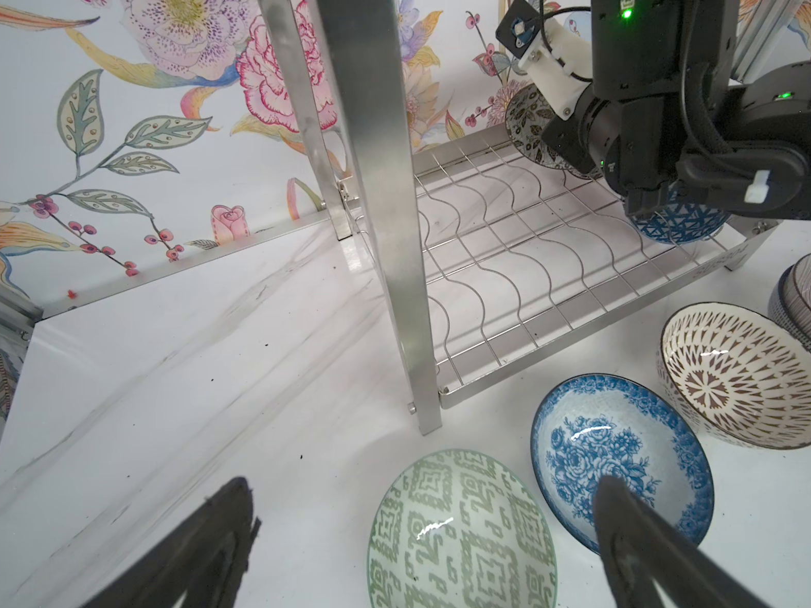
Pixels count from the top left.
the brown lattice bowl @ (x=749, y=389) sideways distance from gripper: right 283 millimeters
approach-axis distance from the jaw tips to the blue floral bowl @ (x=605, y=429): 153 millimeters
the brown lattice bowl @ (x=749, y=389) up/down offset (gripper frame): down 110 millimeters
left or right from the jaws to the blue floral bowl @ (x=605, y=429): right
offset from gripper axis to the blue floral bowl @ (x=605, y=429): right 156 millimeters and down 136 millimeters
